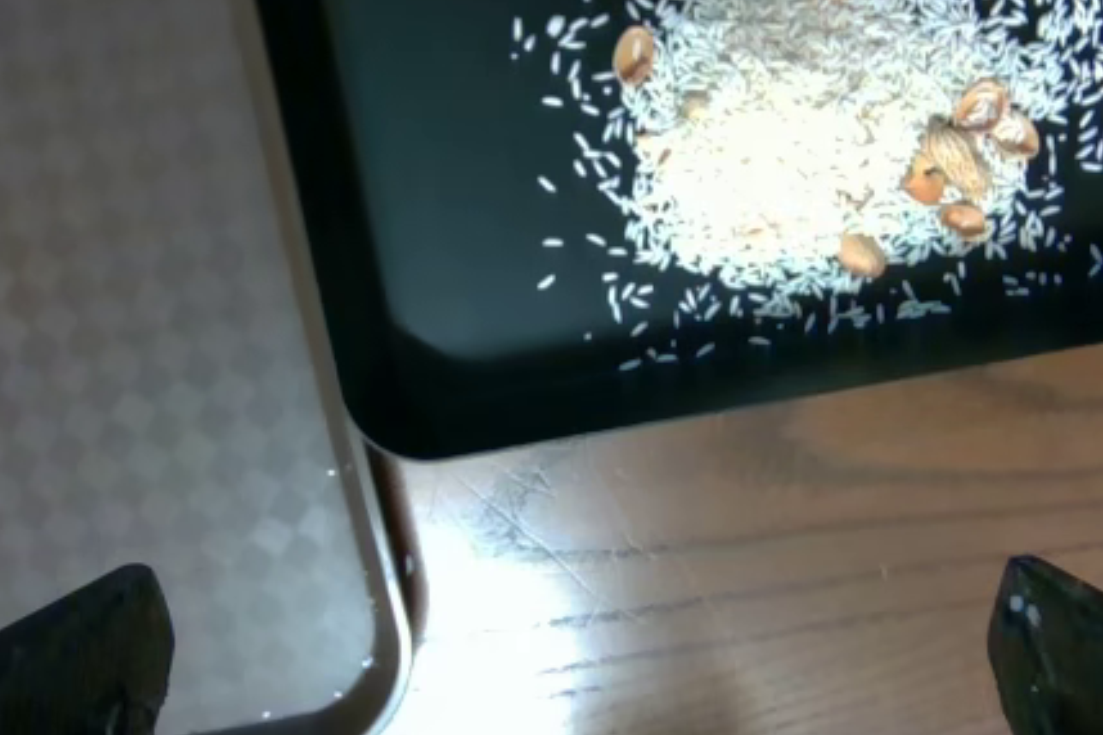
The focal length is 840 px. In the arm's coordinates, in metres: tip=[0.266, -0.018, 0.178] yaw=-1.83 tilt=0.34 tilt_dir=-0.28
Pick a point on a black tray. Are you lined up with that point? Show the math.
Black tray: at (476, 373)
Spot straight below the gripper: (562, 384)
Gap right in the picture ≈ -0.029 m
Gap up in the picture ≈ 0.003 m
Picture right, in the arm's axes = (cos(yaw), sin(yaw)) = (cos(-1.83), sin(-1.83)) = (-0.256, -0.967)
Picture up, in the arm's axes = (-sin(yaw), cos(yaw)) = (0.967, -0.256)
Move = gap right * picture right + gap up * picture up = -0.029 * (-0.256, -0.967) + 0.003 * (0.967, -0.256) = (0.010, 0.027) m
Target = tip + move = (0.266, -0.018) + (0.010, 0.027) = (0.276, 0.009) m
Distance to move = sqrt(0.010^2 + 0.027^2) = 0.029 m
Lined up (within 0.02 m)? 0.029 >= 0.02, so no
